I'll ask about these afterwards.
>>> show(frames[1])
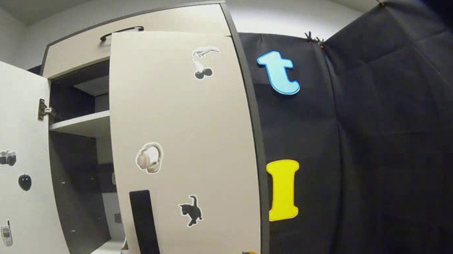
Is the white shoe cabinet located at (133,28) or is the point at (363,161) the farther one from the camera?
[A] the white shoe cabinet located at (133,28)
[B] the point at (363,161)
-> [B]
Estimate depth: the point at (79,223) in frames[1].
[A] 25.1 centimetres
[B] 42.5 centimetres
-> [B]
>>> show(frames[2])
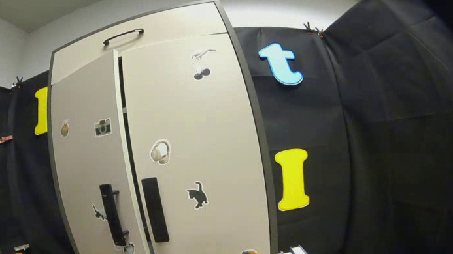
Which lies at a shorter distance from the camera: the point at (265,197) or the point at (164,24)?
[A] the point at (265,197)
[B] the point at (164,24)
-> [A]
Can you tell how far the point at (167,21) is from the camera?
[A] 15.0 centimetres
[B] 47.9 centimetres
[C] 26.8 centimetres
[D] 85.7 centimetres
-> [B]
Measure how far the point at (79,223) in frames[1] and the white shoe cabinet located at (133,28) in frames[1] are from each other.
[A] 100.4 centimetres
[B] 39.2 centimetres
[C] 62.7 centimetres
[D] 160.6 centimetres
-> [C]
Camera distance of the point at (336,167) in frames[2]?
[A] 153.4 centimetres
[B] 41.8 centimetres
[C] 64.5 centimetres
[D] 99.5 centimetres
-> [D]
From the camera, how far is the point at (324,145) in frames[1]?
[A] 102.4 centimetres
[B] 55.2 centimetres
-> [A]
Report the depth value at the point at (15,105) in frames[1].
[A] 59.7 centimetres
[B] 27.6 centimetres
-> [B]
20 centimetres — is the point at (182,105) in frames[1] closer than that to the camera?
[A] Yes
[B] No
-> [B]
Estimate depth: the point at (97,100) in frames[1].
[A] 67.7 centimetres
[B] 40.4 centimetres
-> [A]
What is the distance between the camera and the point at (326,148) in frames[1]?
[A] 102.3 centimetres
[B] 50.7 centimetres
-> [A]
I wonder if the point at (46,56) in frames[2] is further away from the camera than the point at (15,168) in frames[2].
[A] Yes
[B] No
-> [A]
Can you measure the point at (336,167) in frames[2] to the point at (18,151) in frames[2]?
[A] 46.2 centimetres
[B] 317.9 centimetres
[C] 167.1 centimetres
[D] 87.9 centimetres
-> [C]
